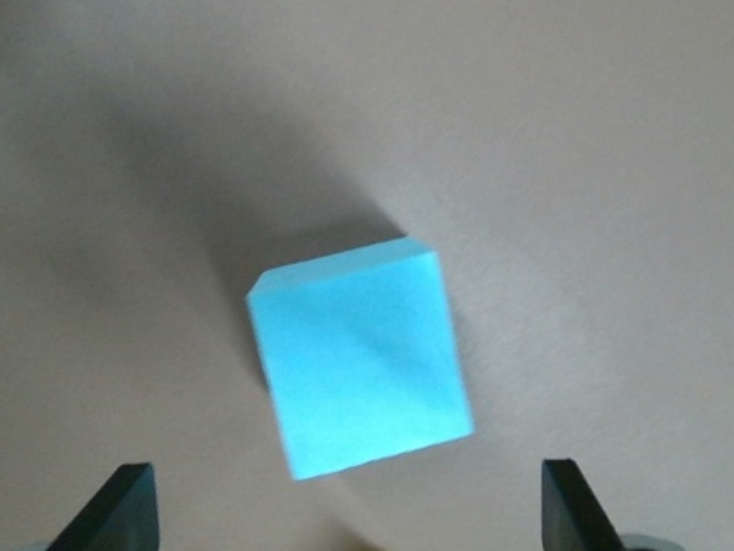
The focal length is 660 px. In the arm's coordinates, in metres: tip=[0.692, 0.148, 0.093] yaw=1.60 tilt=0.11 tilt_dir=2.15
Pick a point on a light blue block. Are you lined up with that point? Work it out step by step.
Light blue block: at (354, 332)
Going straight down, the gripper lands at: (346, 418)
Offset right in the picture ≈ 0.003 m
Offset up in the picture ≈ 0.027 m
Picture right, in the arm's axes = (cos(yaw), sin(yaw)) = (cos(1.60), sin(1.60)) = (-0.029, 1.000)
Picture up, in the arm's axes = (-sin(yaw), cos(yaw)) = (-1.000, -0.029)
Move = offset right × picture right + offset up × picture up = 0.003 × (-0.029, 1.000) + 0.027 × (-1.000, -0.029) = (-0.027, 0.002) m
Goal = tip + move = (0.692, 0.148) + (-0.027, 0.002) = (0.665, 0.150) m
Distance to move = √((-0.027)² + 0.002²) = 0.027 m
Lined up (within 0.02 m)? 0.027 ≥ 0.02, so no
